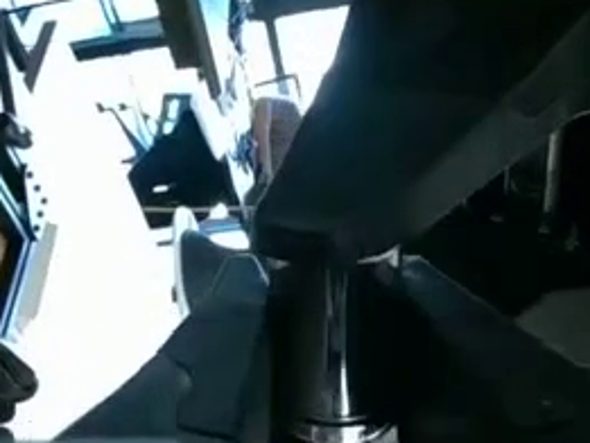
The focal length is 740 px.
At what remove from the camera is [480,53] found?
105 millimetres

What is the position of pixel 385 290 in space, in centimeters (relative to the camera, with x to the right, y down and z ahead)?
(1.2, 0.9, 9.7)

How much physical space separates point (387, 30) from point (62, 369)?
2.957ft

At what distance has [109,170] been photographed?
1325 millimetres

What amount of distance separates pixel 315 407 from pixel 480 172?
0.122 feet

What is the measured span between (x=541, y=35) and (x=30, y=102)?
2.592 feet

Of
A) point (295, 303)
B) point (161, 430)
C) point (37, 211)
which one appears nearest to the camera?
point (161, 430)

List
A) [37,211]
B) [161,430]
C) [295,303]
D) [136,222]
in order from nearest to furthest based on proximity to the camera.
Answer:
[161,430], [295,303], [37,211], [136,222]

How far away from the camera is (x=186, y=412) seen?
0.210 ft

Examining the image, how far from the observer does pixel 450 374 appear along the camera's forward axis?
7.6cm

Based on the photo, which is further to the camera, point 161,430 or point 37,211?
point 37,211

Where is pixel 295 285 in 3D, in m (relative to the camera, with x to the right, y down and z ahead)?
(0.000, 0.008, 0.093)

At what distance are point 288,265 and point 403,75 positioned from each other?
0.106 feet

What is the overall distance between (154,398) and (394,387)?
0.040m

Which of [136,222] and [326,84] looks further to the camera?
[136,222]

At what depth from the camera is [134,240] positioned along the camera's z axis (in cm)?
143.1

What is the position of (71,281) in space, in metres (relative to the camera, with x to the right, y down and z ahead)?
(-0.318, 0.084, 1.033)

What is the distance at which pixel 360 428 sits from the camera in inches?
3.82

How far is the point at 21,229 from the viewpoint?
746 mm

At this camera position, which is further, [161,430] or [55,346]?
[55,346]

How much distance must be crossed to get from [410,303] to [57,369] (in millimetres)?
895

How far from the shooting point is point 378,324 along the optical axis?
97mm

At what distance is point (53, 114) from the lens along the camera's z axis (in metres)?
1.088
